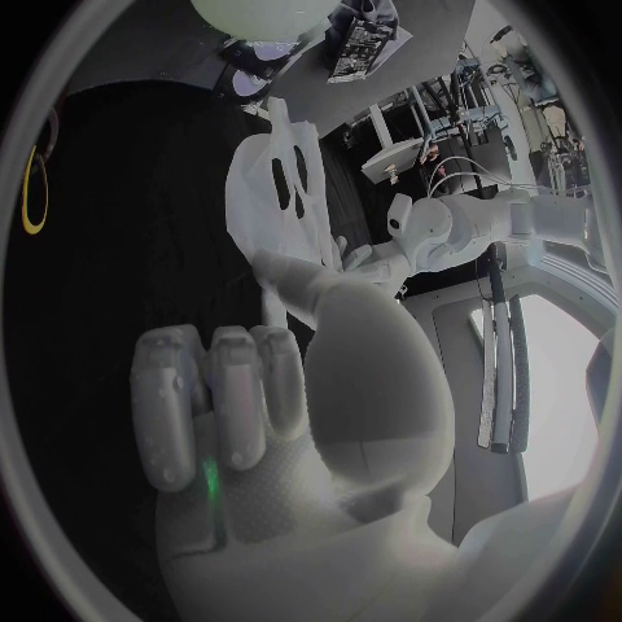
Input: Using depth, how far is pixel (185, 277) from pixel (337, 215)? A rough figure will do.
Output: approx. 137 cm
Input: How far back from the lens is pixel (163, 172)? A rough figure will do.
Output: approx. 34 cm
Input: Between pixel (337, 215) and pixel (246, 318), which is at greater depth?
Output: pixel (337, 215)
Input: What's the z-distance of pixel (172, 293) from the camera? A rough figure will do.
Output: approx. 38 cm
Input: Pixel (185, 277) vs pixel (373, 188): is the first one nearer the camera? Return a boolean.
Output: true
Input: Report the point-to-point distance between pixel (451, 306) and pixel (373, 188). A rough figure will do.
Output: approx. 173 cm
